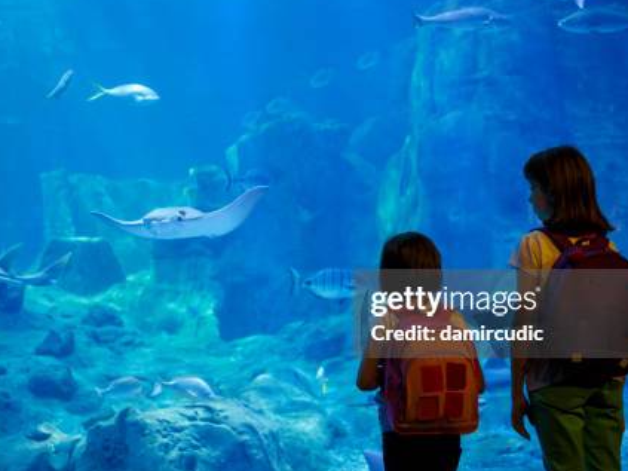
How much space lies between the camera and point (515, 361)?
242 cm

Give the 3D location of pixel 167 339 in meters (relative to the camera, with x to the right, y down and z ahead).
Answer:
(-3.31, 2.34, 13.74)

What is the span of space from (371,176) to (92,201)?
428 inches

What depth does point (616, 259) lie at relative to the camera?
2266mm

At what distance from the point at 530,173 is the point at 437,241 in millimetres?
9621

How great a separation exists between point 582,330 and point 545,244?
0.34 metres

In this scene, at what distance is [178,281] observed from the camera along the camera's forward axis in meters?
15.0

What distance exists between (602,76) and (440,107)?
2.90 metres

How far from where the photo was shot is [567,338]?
233cm

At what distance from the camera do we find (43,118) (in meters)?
29.9

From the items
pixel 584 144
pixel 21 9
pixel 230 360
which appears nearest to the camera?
pixel 584 144

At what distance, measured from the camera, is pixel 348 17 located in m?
30.9

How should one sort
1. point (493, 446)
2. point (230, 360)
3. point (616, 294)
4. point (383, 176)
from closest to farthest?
1. point (616, 294)
2. point (493, 446)
3. point (230, 360)
4. point (383, 176)

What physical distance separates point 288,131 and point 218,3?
2040cm

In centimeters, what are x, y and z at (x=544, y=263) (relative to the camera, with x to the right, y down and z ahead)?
(85, 10, 236)

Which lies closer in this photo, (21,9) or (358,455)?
(358,455)

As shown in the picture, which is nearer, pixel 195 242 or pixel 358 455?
pixel 358 455

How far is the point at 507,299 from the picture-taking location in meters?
2.91

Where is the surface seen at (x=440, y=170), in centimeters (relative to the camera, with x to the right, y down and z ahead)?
(237, -124, 1174)

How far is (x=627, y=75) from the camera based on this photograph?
10.2m

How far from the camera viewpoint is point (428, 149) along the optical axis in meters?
12.0

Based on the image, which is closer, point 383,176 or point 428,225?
point 428,225

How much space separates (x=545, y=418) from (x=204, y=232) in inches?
190
